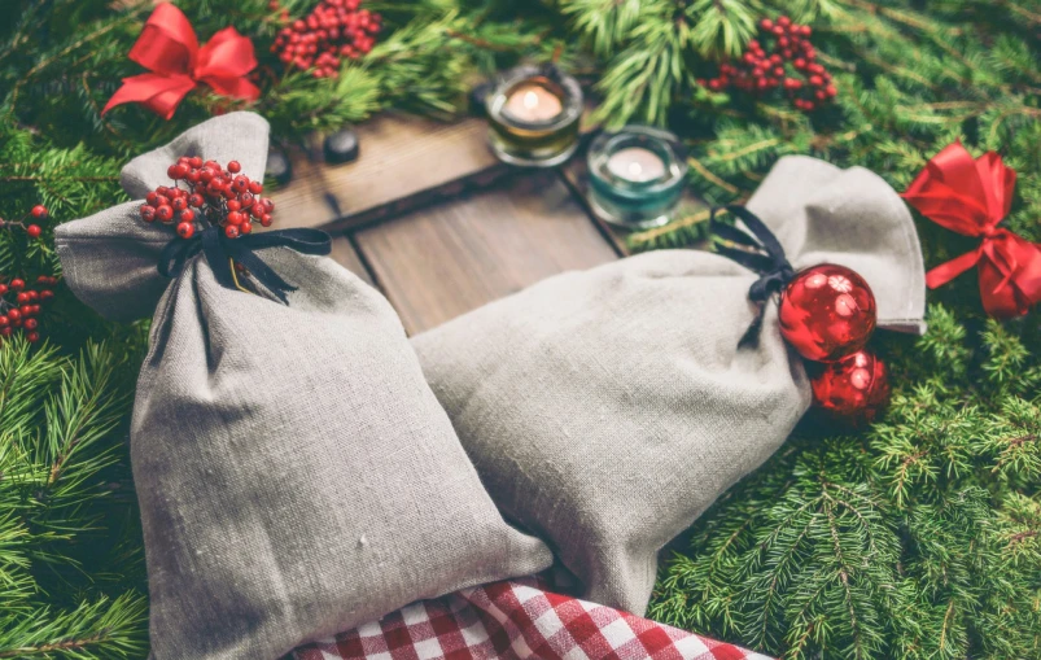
the black ribbon bow on sack at (243, 254) distance from the glass votive holder at (637, 176) - 10 in
required jaw opening for the red christmas ornament ball at (827, 313) - 2 in
the red christmas ornament ball at (827, 313) distance from viewpoint - 20 in
